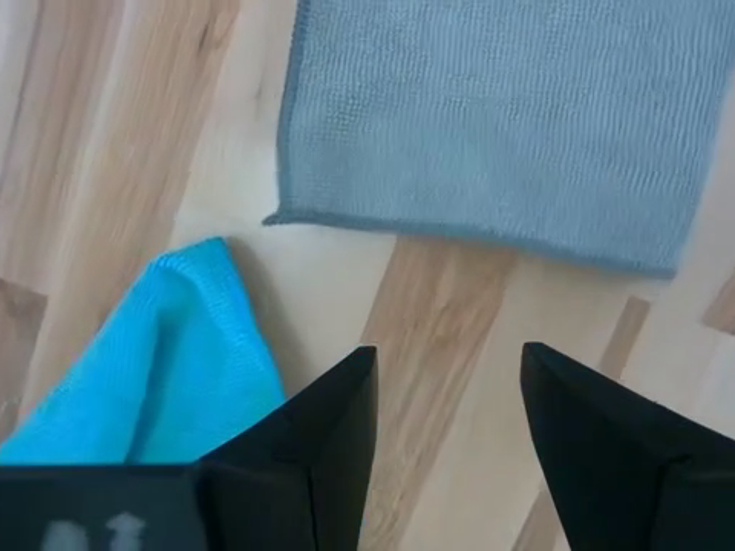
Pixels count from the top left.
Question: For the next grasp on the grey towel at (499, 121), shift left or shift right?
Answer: right

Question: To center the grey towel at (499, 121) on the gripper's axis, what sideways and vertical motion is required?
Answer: 26 mm to the right and 48 mm up

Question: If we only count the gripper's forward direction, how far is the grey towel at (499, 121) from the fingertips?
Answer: 95 mm

